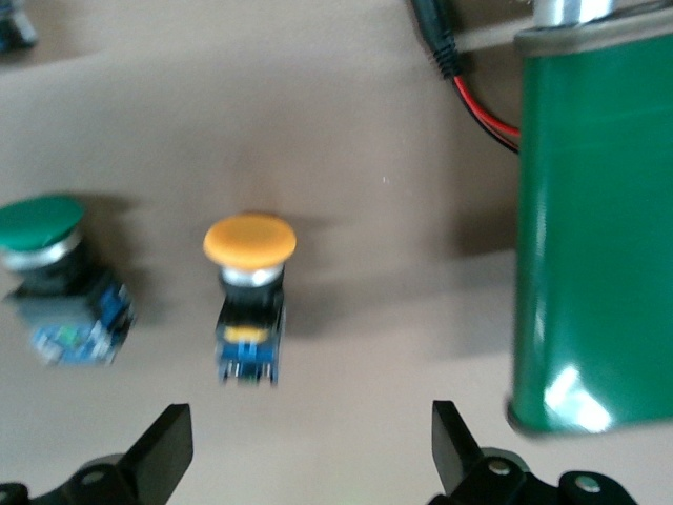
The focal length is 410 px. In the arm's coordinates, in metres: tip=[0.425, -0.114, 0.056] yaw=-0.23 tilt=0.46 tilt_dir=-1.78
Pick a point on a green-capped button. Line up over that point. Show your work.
Green-capped button: at (55, 276)
Going straight down, the gripper lands at: (318, 306)
Error right in the picture: about -0.112 m
Error up in the picture: about 0.043 m
Picture right, in the arm's axes = (cos(yaw), sin(yaw)) = (cos(-0.23), sin(-0.23)) = (0.974, -0.228)
Picture up, in the arm's axes = (-sin(yaw), cos(yaw)) = (0.228, 0.974)
Move = error right * picture right + error up * picture up = -0.112 * (0.974, -0.228) + 0.043 * (0.228, 0.974) = (-0.099, 0.067) m
Goal = tip + move = (0.425, -0.114) + (-0.099, 0.067) = (0.326, -0.047) m
Distance to move = sqrt((-0.099)^2 + 0.067^2) = 0.120 m
Lined up before the move (within 0.02 m)? 0.120 >= 0.02, so no
